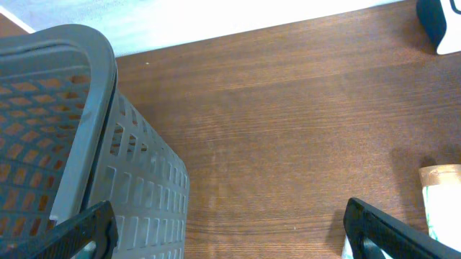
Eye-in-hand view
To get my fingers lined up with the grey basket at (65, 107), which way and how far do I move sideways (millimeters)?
Left 221 mm
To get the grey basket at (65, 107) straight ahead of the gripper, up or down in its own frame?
Down
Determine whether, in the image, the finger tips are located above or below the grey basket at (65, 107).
Below
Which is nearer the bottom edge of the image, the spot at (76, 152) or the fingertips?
The fingertips
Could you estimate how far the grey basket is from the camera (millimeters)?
308 mm
